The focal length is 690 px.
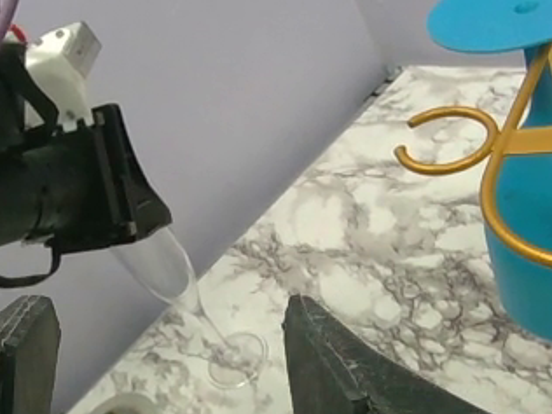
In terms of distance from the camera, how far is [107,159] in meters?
0.434

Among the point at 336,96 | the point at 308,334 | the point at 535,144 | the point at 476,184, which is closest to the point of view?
the point at 308,334

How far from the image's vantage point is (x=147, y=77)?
0.783m

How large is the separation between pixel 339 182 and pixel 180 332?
0.855 feet

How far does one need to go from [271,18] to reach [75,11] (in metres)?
0.265

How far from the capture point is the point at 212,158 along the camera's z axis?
86.0 cm

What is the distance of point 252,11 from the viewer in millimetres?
858

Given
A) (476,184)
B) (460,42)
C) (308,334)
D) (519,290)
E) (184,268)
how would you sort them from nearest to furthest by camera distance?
(308,334) → (460,42) → (519,290) → (184,268) → (476,184)

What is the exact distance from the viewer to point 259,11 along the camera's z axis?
2.840 feet

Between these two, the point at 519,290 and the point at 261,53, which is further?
the point at 261,53

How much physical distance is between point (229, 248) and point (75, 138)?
1.444ft

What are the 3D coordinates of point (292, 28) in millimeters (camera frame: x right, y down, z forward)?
(20, -231, 903)

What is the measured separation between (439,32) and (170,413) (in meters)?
0.516

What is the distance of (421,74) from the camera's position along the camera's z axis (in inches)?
36.98

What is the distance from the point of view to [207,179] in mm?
861

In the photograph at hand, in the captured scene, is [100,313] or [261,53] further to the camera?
[261,53]

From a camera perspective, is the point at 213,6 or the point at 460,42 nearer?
the point at 460,42

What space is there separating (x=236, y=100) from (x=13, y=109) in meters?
0.512

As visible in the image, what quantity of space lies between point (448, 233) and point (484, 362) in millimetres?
162

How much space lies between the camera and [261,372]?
667 millimetres

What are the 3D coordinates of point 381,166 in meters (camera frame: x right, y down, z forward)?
(0.122, -0.047, 0.826)

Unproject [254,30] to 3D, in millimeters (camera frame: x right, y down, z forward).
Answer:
(-29, -220, 865)

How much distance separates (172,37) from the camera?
79.4cm
